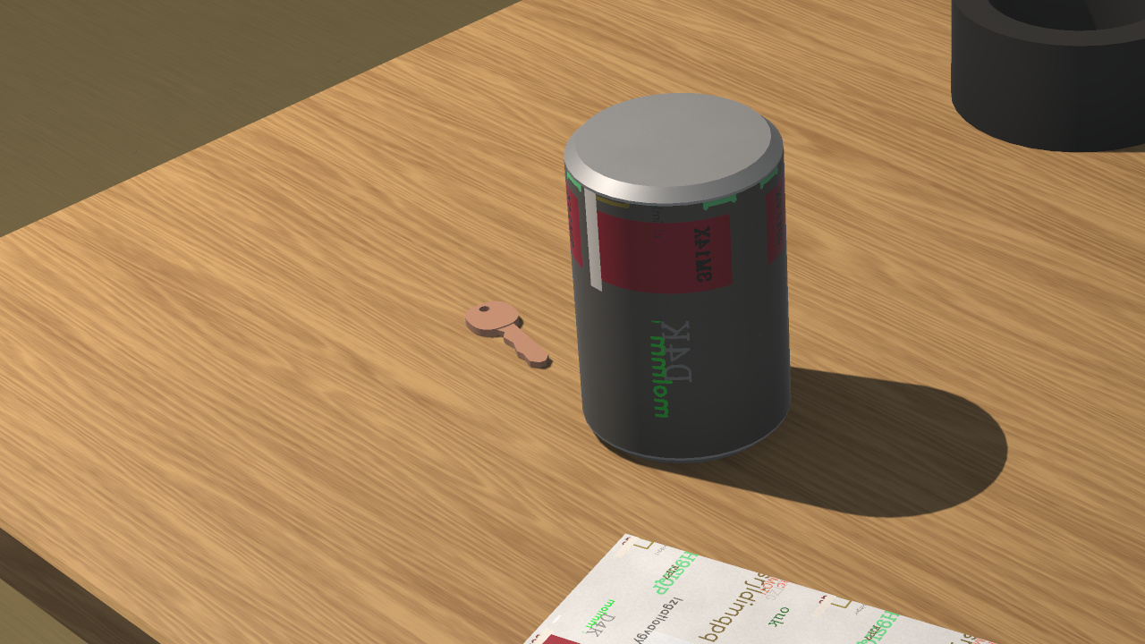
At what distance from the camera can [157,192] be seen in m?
1.193

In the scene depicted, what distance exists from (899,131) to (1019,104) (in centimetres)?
5.4

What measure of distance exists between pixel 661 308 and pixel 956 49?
283 mm

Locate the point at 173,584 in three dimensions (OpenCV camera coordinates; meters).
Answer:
(-0.133, 0.087, 0.963)

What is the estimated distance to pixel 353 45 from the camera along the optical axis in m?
2.766

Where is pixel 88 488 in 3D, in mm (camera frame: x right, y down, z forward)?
(-169, 58, 1014)

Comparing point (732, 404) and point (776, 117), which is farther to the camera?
point (776, 117)

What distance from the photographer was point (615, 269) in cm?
96.5

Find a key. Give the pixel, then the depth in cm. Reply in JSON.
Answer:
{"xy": [507, 327], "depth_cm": 108.1}

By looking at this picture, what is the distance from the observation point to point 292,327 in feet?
3.597

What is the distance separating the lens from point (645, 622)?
2.969ft

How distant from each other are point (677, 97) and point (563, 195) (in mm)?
177

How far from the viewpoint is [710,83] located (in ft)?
4.082

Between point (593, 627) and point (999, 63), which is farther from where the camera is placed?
point (999, 63)

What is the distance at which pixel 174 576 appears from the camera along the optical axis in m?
0.967

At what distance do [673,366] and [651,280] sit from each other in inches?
1.34

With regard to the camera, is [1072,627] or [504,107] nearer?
[1072,627]

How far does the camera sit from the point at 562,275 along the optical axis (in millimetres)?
1116
